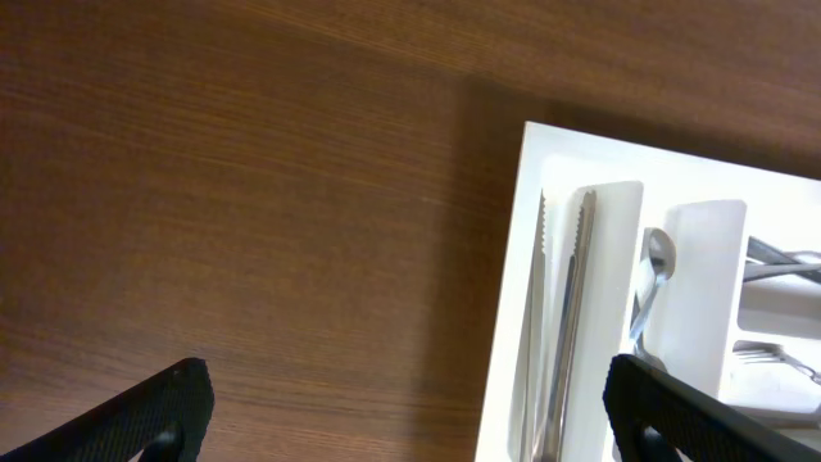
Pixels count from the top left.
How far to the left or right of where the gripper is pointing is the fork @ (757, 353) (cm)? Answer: right: 28.9
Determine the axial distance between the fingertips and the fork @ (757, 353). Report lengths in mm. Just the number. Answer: 195
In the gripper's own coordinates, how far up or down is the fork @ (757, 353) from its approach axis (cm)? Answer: down: 17.0
